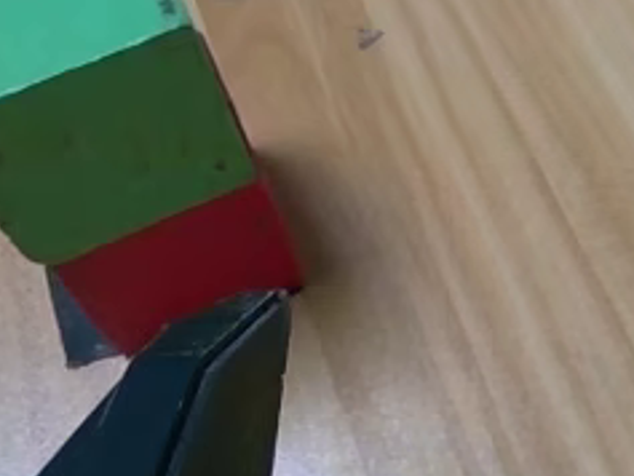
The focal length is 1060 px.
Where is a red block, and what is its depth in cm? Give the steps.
Location: (215, 252)
Endpoints: (85, 314), (285, 231)
Span in the image = √((285 − 85)² + (314 − 231)²) = 217 px
True span ≈ 3.9 cm
Distance from the camera = focal length × true span ÷ span in the image = 1060 × 3.9 ÷ 217 = 19.1 cm
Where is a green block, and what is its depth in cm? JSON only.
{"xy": [68, 92], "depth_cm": 14.7}
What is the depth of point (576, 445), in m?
0.197
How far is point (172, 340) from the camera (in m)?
0.104
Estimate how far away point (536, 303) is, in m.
0.212
